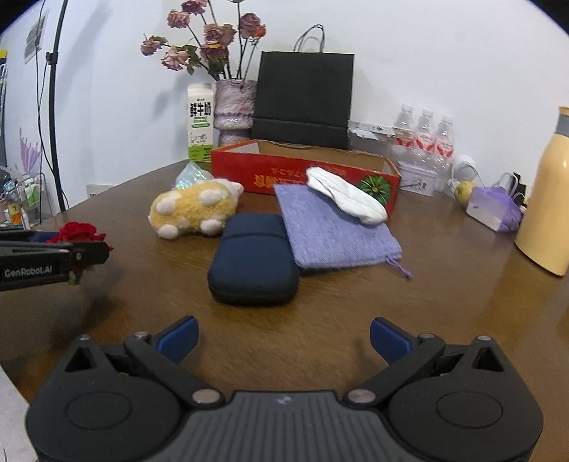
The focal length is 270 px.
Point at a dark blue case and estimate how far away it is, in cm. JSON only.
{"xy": [253, 270], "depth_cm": 20.2}
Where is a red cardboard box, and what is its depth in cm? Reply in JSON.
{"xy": [259, 164], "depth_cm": 42.3}
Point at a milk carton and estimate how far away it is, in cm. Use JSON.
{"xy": [200, 93], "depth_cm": 59.8}
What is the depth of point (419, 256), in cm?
30.6
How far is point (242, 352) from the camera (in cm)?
16.8
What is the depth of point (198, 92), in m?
0.598
